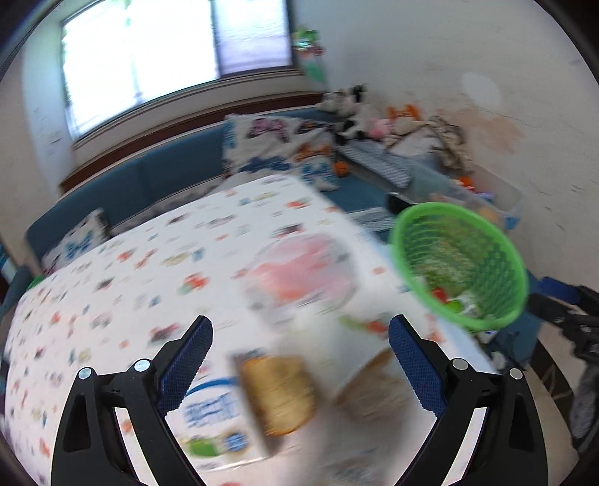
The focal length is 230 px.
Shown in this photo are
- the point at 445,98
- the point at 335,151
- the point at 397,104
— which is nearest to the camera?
the point at 445,98

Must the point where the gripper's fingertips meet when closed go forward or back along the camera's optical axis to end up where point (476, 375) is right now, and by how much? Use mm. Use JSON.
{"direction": "back", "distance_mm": 74}

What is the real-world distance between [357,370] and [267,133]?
113.5cm

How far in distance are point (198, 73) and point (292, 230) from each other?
6.129 feet

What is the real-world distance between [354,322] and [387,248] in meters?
0.184

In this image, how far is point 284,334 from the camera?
0.245 metres

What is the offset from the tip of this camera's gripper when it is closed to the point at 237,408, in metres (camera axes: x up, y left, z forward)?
(-0.088, 0.048, 0.020)

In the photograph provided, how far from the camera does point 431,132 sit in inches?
30.28

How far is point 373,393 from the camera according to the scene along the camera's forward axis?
14.7cm

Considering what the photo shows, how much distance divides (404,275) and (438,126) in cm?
89.2

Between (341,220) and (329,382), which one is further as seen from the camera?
(341,220)

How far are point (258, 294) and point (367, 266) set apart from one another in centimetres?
15.0

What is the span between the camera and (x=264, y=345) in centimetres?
23.6

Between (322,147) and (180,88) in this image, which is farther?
(180,88)

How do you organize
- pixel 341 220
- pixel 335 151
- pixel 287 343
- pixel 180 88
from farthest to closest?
pixel 180 88 > pixel 335 151 > pixel 341 220 > pixel 287 343

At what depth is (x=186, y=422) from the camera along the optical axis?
5.44 inches

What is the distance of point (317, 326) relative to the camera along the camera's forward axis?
0.629 feet

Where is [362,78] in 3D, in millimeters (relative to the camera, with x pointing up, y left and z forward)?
(1055, -384, 1042)

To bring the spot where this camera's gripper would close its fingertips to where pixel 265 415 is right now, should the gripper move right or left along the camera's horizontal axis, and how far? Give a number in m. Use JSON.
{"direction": "left", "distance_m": 0.030}

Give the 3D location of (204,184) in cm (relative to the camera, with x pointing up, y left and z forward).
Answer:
(37.2, 49.6, 111.3)

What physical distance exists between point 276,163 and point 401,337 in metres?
1.101

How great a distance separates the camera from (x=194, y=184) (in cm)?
109.0

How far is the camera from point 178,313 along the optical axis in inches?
10.78

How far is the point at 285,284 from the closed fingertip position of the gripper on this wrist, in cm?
12.4

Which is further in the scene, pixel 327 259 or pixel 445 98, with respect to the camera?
pixel 445 98

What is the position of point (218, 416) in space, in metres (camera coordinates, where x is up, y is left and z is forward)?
(-0.131, 0.064, 0.145)

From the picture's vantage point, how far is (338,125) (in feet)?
3.905
